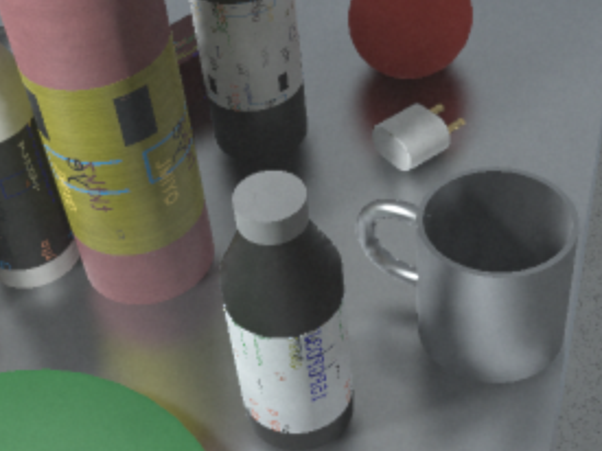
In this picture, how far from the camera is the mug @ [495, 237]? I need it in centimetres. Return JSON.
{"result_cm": 55.4}
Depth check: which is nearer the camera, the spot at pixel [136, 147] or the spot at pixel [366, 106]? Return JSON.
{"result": "spot at pixel [136, 147]"}
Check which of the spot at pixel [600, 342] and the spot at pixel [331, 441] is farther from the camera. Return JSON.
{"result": "spot at pixel [600, 342]"}
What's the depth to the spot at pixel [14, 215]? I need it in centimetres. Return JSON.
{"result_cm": 55.8}
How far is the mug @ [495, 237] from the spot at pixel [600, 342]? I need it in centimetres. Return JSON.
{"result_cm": 93.6}
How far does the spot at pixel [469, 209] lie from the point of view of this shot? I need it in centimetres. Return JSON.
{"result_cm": 53.9}
